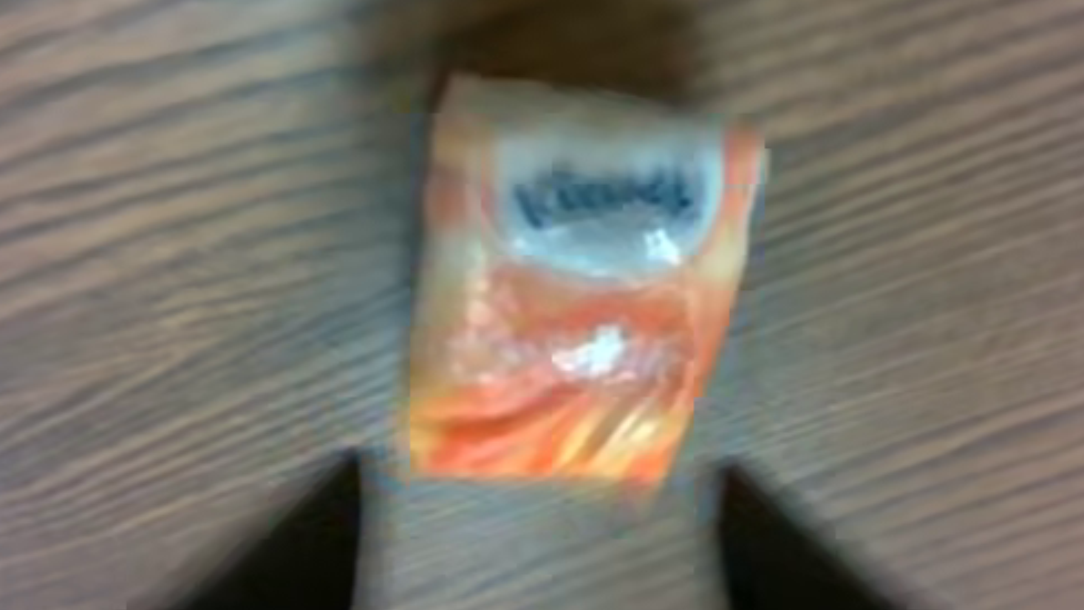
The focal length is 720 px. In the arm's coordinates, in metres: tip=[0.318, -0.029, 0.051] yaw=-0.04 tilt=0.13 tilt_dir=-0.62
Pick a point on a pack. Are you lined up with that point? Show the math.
Pack: at (579, 282)
Going straight down, the gripper lands at: (533, 403)
Error right in the image ~ 0.006 m
Error up in the image ~ 0.020 m
Image right, in the arm's axes = (cos(yaw), sin(yaw)) = (cos(-0.04), sin(-0.04)) = (0.999, -0.040)
Image up, in the arm's axes = (-sin(yaw), cos(yaw)) = (0.040, 0.999)
Move = error right * image right + error up * image up = 0.006 * (0.999, -0.040) + 0.020 * (0.040, 0.999) = (0.007, 0.020) m
Target = tip + move = (0.318, -0.029) + (0.007, 0.020) = (0.325, -0.009) m
Distance to move = sqrt(0.007**2 + 0.020**2) = 0.021 m
Lined up (within 0.02 m)? 0.021 >= 0.02, so no
